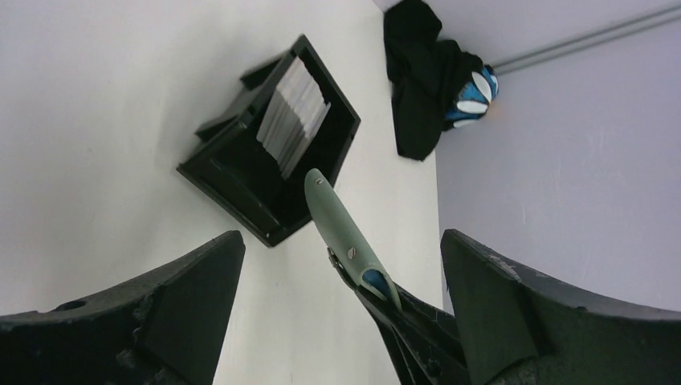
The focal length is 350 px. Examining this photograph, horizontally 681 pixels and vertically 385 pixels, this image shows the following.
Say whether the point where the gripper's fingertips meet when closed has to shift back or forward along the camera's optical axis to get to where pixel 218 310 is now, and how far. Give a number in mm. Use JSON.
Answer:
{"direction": "back", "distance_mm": 31}

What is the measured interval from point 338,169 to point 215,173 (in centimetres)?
12.6

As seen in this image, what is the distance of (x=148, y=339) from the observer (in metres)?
0.077

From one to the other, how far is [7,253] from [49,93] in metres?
0.107

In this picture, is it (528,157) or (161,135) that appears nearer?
(161,135)

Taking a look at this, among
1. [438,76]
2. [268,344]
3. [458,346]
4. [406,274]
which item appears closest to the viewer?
[458,346]

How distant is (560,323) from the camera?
6.7 centimetres

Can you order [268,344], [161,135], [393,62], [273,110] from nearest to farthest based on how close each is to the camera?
[161,135], [273,110], [268,344], [393,62]

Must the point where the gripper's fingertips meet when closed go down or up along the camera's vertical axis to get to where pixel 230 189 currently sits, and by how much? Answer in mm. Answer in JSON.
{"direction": "up", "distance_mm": 22}

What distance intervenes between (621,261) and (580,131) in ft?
0.868

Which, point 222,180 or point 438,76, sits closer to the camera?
point 222,180

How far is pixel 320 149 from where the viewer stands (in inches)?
15.61

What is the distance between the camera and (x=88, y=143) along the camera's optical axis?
24.9 cm

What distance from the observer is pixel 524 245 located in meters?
0.727

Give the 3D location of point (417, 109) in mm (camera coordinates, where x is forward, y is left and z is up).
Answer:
(707, -145, 172)

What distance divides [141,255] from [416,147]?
1.762 feet

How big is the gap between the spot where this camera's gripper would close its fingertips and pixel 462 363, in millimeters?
106

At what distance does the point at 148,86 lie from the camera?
28.9 cm

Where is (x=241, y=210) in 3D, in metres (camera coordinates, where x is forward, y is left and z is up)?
(0.310, 0.094, -0.015)

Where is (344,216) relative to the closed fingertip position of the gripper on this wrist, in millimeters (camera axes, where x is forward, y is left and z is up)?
(91, -1, 3)

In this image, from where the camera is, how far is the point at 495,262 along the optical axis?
3.99 inches

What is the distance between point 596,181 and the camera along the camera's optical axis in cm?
67.1

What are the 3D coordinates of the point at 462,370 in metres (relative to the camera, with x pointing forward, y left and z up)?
(0.185, -0.062, -0.095)

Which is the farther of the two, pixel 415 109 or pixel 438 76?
pixel 438 76

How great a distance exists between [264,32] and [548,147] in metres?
0.629

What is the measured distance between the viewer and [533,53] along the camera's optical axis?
2.552ft

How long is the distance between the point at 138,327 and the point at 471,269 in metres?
0.094
